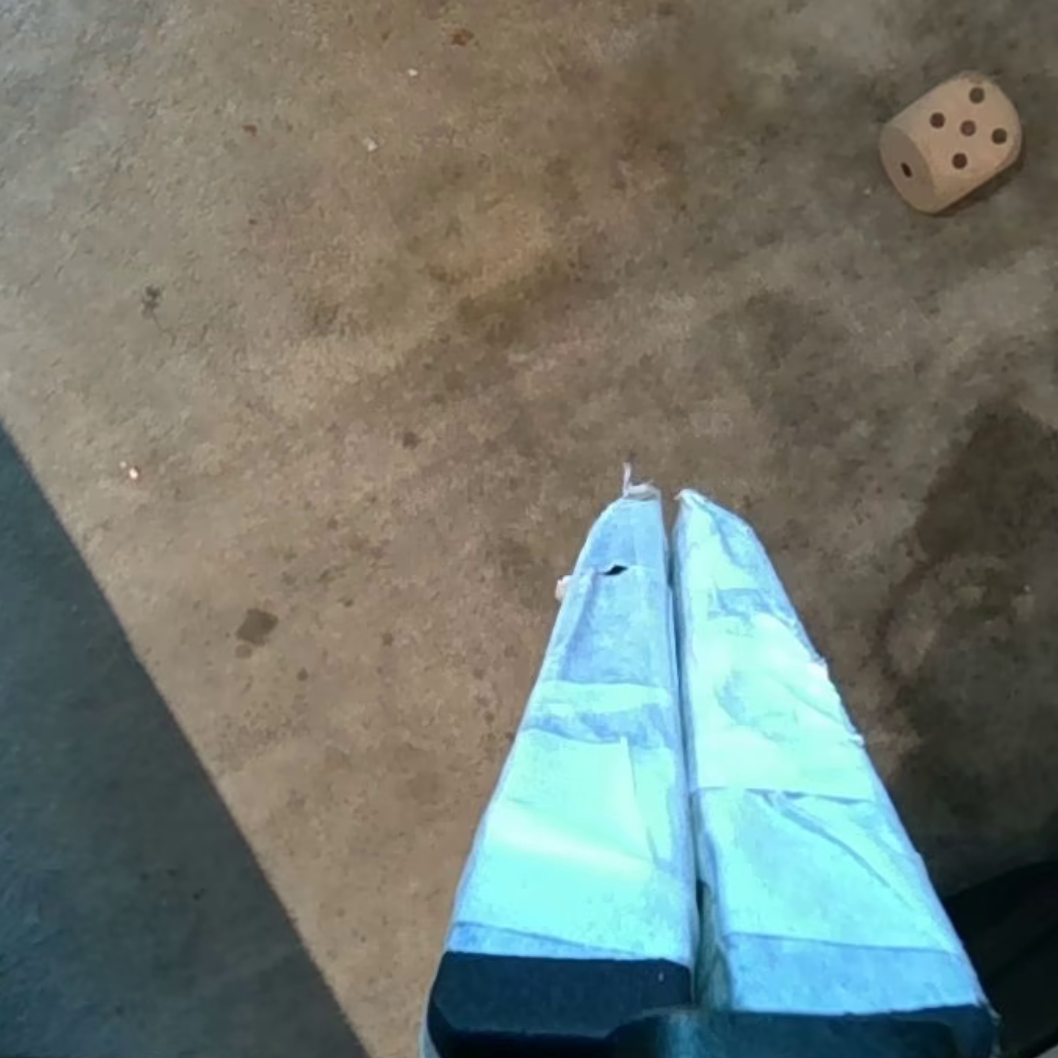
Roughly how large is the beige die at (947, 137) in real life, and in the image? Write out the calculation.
Real size ≈ 5.2 cm
Opposite edges: (920, 98), (982, 187)
Size in the image = sqrt((982 - 920)^2 + (187 - 98)^2) = 108 px
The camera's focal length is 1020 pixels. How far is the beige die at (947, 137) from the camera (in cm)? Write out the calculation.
Distance = focal length * real size / size in the image = 1020 * 5.2 / 108 = 49.1 cm
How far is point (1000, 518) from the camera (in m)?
0.56
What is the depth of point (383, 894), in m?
0.61
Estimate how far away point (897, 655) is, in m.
0.57
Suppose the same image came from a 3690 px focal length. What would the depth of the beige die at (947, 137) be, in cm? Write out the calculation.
Distance = focal length * real size / size in the image = 3690 * 5.2 / 108 = 177.7 cm
